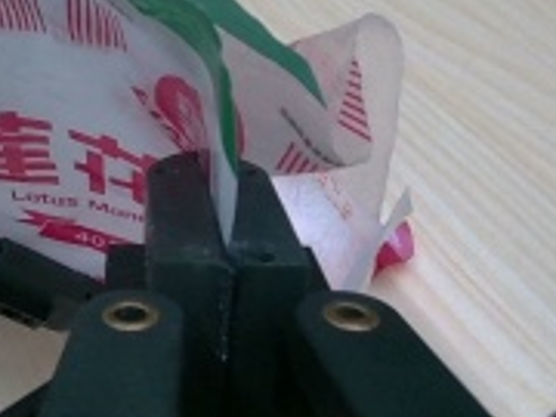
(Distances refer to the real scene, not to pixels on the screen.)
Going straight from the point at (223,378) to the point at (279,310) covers 1.1 cm.
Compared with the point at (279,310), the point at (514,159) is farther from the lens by 20.8 cm.
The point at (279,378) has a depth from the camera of 8.4 cm.
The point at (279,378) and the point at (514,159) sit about 23.0 cm from each other.
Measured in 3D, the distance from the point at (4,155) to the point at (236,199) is 6.1 cm.
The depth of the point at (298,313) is 7.7 cm.
